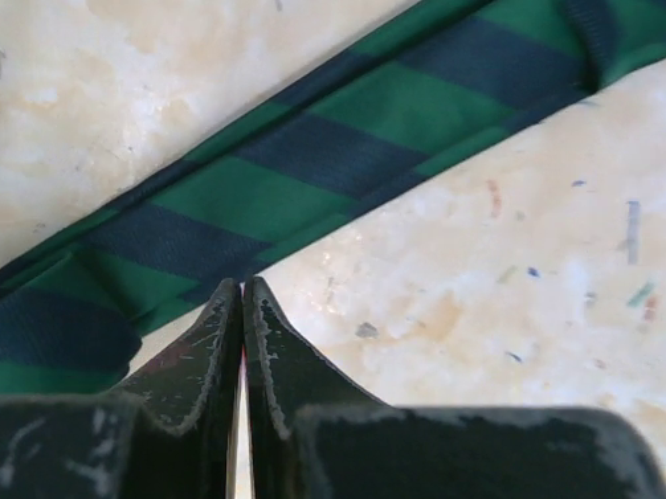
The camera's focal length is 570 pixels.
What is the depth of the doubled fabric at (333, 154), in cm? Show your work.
True size ≈ 4.8 cm
Endpoints: (293, 85), (366, 212)
Apparent size = sqrt((366 - 293)^2 + (212 - 85)^2) = 146 px
Depth = focal length * true size / apparent size = 570 * 4.8 / 146 = 18.7 cm
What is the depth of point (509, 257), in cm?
20.6
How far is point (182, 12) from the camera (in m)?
0.181
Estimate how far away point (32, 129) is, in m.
0.186
